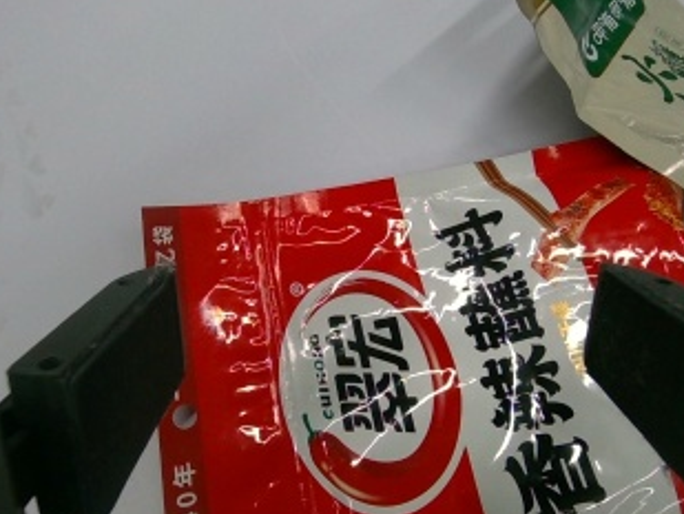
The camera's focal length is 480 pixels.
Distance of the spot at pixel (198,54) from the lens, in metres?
0.243 m, roughly.
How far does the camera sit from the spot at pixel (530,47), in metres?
0.240 m.
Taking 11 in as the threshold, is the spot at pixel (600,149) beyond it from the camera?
no
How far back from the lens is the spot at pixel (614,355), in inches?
I'd say 3.5 in.
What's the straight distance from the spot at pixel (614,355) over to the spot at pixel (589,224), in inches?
My estimate is 4.1 in.
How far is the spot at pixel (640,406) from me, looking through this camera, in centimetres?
Roughly 8.3 cm from the viewpoint.
